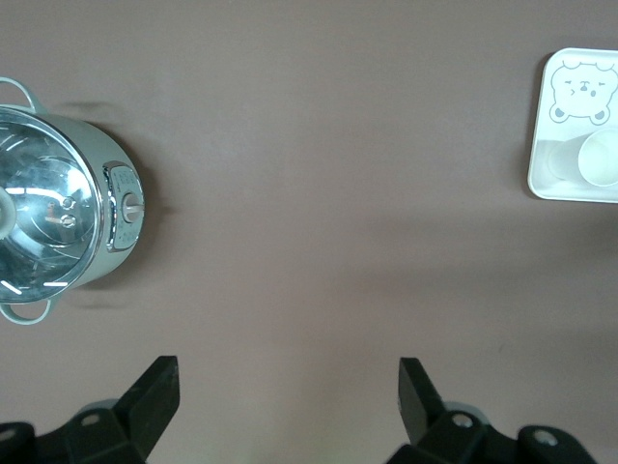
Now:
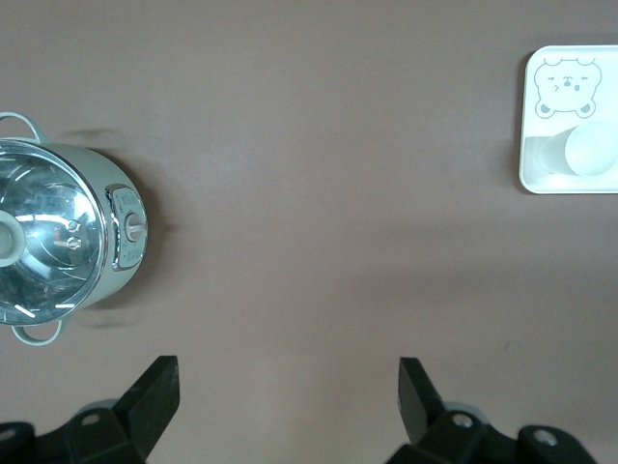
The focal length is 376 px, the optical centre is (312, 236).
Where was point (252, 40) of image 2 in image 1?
[264, 19]
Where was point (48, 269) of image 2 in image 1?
[39, 245]
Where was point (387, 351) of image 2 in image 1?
[382, 348]
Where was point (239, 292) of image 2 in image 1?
[236, 280]
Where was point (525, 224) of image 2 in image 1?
[530, 229]
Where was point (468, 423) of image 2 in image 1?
on the gripper
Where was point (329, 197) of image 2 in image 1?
[334, 189]
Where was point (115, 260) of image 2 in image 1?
[110, 241]
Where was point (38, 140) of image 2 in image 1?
[33, 110]
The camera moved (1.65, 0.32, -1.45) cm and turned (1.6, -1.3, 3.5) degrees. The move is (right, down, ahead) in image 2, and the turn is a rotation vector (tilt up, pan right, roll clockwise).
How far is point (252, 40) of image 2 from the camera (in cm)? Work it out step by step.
In image 1: (264, 19)
Lens distortion: small
Corrected for the turn = (264, 19) rotated by (-1.6, 1.3, -3.5) degrees = (261, 36)
Shift in x = 261 - 252 = 9 px, too small to triangulate
Depth by eye ≈ 57.1 cm
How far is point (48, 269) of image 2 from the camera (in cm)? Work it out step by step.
In image 1: (39, 245)
Lens distortion: small
Corrected for the turn = (39, 245) rotated by (-1.6, 1.3, -3.5) degrees = (53, 271)
Shift in x = 53 - 48 = 5 px, too small to triangulate
Depth by eye ≈ 56.9 cm
